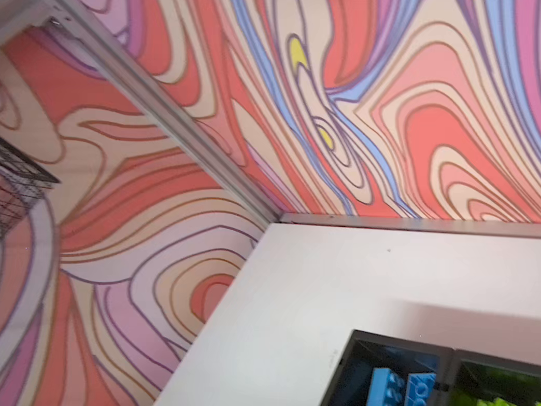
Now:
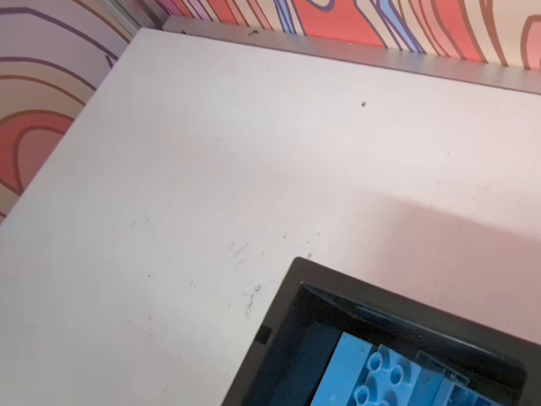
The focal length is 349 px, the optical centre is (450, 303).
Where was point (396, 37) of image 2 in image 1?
[406, 212]
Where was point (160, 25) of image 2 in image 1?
[279, 219]
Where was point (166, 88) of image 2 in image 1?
[285, 254]
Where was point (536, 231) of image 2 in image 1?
[475, 305]
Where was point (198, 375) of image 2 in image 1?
[305, 402]
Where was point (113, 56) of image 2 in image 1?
[256, 241]
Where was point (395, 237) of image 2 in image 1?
[405, 318]
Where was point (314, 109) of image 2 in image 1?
[363, 256]
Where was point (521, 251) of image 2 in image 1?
[468, 316]
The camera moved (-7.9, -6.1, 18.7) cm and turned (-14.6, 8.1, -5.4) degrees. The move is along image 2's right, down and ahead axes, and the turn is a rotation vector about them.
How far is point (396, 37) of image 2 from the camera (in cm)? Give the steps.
In image 1: (406, 212)
Lens distortion: small, but non-square pixels can throw off triangulation
Estimated depth ≈ 30.9 cm
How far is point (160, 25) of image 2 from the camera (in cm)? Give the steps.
In image 1: (279, 219)
Lens distortion: small, but non-square pixels can throw off triangulation
Estimated depth ≈ 41.7 cm
